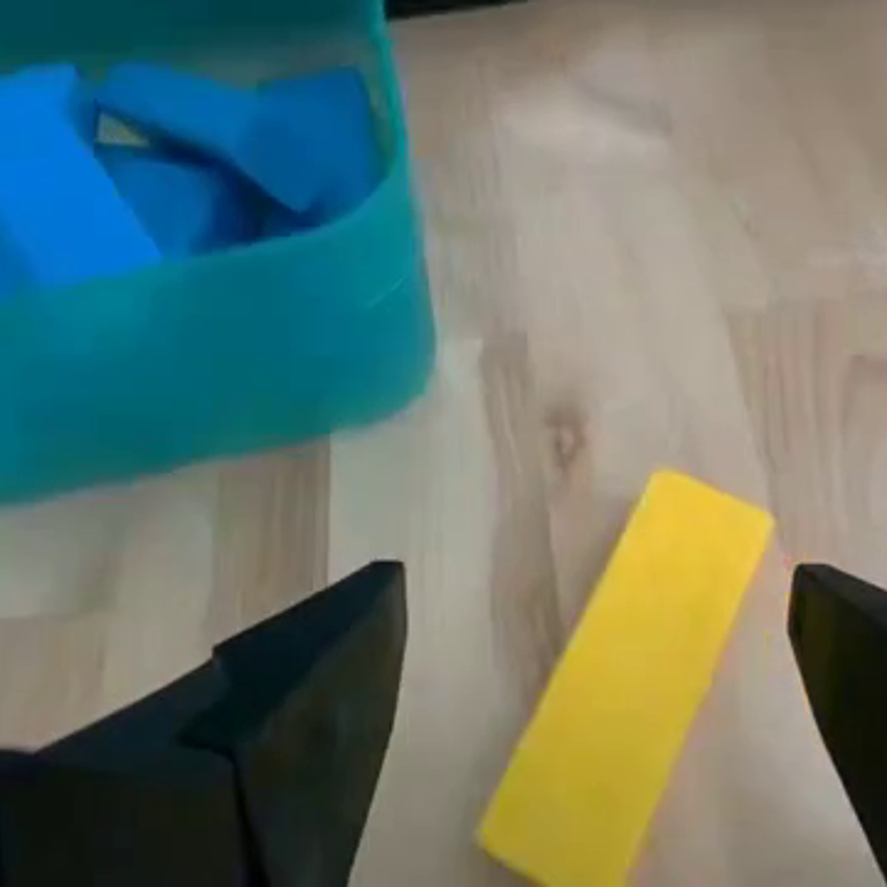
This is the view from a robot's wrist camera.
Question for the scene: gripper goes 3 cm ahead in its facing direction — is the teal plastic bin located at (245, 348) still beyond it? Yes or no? Yes.
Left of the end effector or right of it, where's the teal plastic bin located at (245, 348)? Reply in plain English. The side of the gripper that the teal plastic bin located at (245, 348) is on is the left.
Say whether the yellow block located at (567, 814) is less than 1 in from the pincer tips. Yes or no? No.
